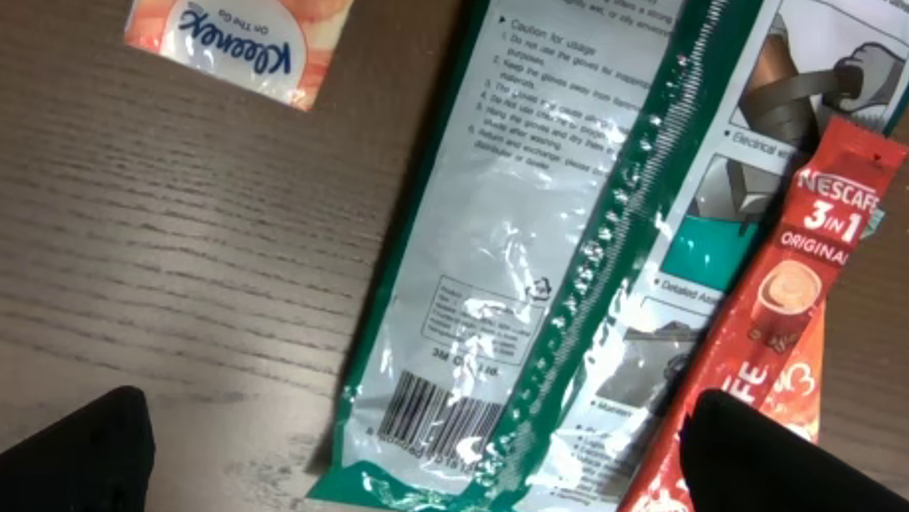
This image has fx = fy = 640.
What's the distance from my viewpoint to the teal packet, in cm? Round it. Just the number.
20
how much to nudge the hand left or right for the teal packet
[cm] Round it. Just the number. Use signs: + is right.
+4
